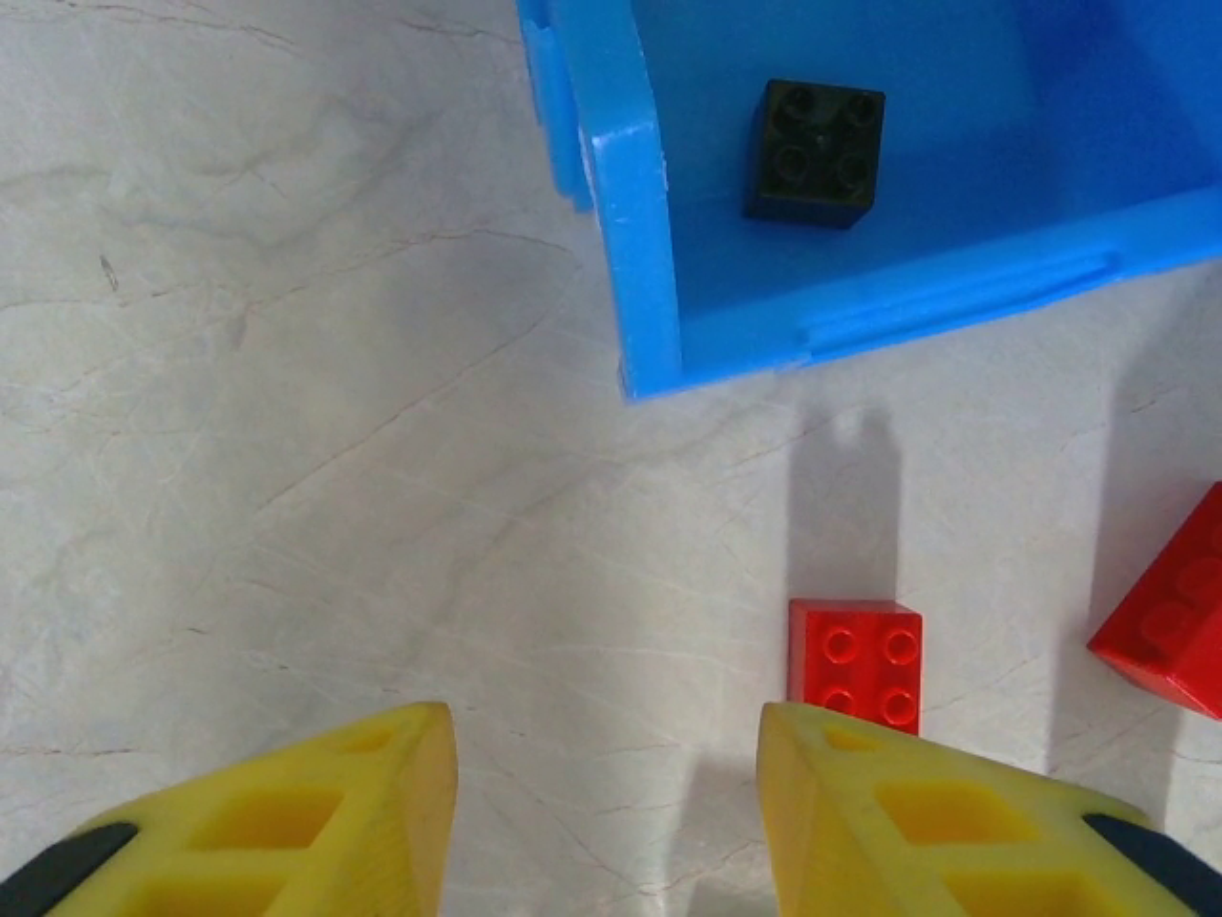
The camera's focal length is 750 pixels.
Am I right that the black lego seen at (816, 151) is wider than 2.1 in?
nope
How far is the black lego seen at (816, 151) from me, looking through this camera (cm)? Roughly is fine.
20 cm
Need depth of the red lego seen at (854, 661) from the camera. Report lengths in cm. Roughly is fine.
20 cm
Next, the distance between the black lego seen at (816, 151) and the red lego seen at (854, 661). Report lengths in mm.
136 mm
